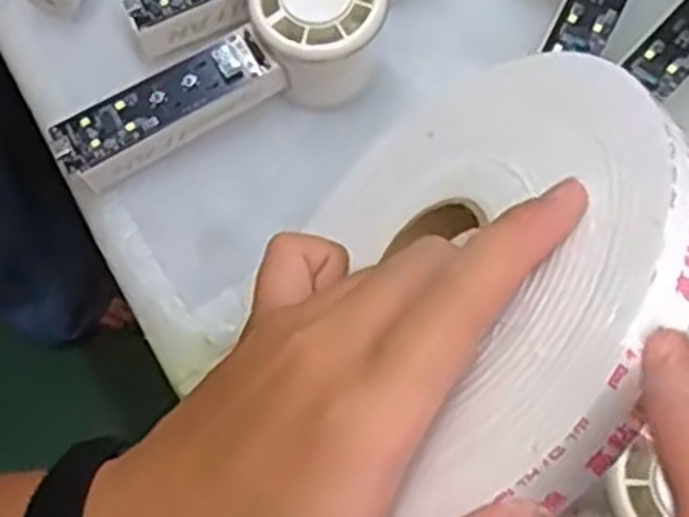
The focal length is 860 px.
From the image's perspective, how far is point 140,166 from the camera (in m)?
0.371

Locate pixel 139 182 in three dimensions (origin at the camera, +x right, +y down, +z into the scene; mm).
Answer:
(-92, -34, 373)

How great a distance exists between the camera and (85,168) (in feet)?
1.139

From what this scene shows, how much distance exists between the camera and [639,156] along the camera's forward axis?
22.1 centimetres

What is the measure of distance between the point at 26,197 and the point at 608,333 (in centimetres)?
79.4

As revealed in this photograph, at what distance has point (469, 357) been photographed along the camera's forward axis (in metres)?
0.216

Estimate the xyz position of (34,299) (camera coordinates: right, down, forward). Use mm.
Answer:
(-375, 50, 1014)

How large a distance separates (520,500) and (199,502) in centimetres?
7.9

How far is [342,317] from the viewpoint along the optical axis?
0.754 feet

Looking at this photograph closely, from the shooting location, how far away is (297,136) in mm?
387

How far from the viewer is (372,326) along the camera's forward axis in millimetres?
224

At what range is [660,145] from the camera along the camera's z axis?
0.216m

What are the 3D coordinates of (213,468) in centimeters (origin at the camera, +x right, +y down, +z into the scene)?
(-3.4, 5.3, 22.5)

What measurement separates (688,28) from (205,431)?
0.908 feet

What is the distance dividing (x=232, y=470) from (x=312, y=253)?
7.5 centimetres

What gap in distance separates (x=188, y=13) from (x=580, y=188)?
0.217 m

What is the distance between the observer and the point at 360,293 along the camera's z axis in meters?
0.235
